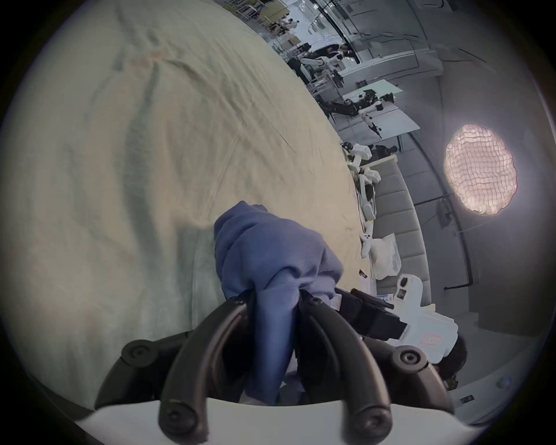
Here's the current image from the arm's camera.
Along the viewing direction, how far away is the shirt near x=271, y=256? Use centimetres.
9.6 cm

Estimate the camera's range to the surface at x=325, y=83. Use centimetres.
288.1 cm

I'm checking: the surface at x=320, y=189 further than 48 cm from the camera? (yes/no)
no

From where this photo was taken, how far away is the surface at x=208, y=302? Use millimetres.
104 mm

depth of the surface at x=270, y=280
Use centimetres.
9.3 cm

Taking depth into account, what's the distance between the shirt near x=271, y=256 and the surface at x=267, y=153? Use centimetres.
16.9 cm

